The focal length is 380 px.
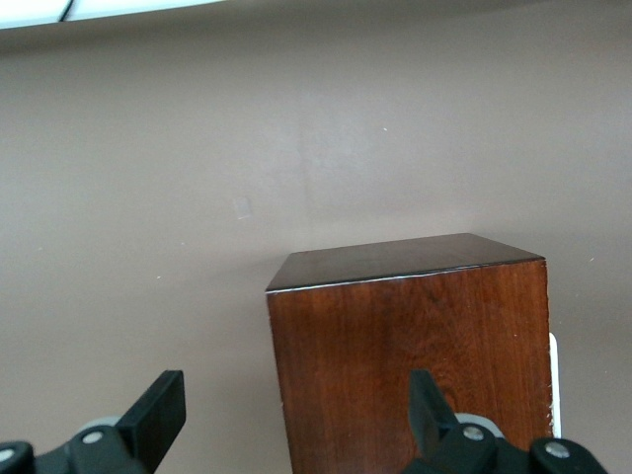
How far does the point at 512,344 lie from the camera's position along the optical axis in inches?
13.84

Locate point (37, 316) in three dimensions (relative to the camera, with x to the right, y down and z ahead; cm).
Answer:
(-43.4, 11.6, 58.4)

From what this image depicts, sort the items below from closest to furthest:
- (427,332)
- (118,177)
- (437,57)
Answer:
1. (427,332)
2. (437,57)
3. (118,177)

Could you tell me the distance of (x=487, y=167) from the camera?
20.93 inches

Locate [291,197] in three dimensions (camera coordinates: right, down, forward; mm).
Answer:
(-39, -62, 546)

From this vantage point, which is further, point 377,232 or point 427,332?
point 377,232

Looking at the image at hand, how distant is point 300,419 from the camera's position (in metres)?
0.367

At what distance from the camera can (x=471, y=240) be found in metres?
0.484

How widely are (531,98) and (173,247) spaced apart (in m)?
0.546

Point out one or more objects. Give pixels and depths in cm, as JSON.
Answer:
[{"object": "box", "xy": [415, 346], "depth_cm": 35.3}]

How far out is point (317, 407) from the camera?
0.365 metres

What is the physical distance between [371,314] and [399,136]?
0.935 feet

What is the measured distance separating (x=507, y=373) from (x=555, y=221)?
28.4 cm

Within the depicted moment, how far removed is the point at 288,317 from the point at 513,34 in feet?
1.566

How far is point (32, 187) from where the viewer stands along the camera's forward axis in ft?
1.827

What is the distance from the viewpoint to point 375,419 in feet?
1.197

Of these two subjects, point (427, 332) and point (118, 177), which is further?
point (118, 177)

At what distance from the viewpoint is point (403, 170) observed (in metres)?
0.536
